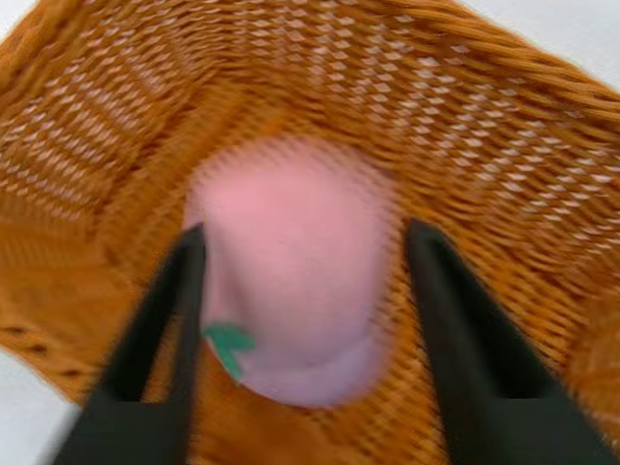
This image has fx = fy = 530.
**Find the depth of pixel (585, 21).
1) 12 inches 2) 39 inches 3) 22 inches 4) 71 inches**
1

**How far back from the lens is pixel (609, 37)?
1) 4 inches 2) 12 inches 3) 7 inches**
2

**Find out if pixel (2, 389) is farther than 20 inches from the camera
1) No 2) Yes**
1

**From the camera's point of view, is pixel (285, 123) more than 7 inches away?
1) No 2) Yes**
2

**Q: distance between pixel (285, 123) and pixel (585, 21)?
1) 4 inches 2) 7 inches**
2

